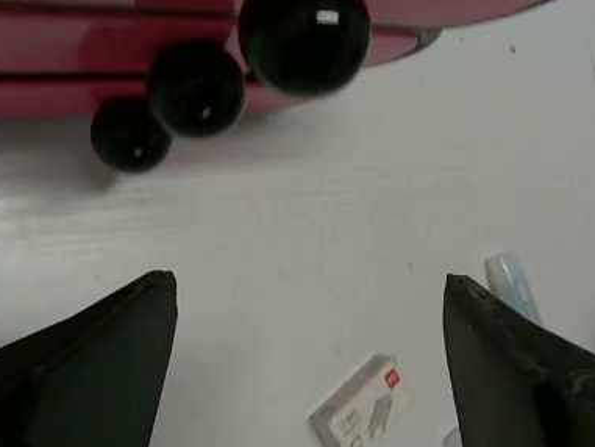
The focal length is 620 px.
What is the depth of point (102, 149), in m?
0.226
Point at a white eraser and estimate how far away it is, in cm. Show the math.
Pixel: (374, 399)
Endpoints: (340, 387), (384, 432)
Size in the image = sqrt((384 - 340)^2 + (432 - 387)^2) = 63 px
True size ≈ 3.3 cm
Depth = focal length * true size / size in the image = 620 * 3.3 / 63 = 32.5 cm
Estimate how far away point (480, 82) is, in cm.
41.9
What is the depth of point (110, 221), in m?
0.264
